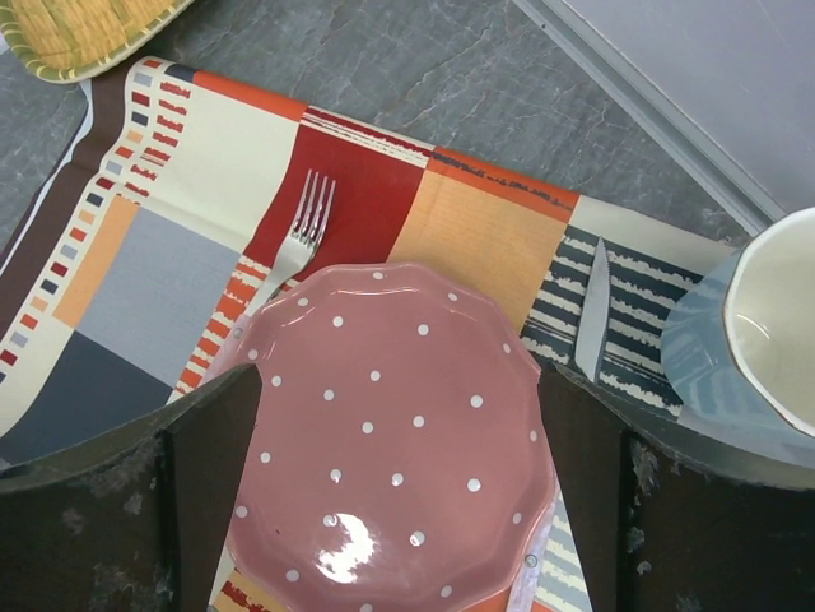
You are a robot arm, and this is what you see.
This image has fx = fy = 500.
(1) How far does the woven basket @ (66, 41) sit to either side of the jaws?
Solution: 10.2 inches to the left
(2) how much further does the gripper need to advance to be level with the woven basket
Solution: 12.9 inches
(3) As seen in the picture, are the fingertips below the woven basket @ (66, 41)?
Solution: yes
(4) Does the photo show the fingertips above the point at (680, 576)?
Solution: yes
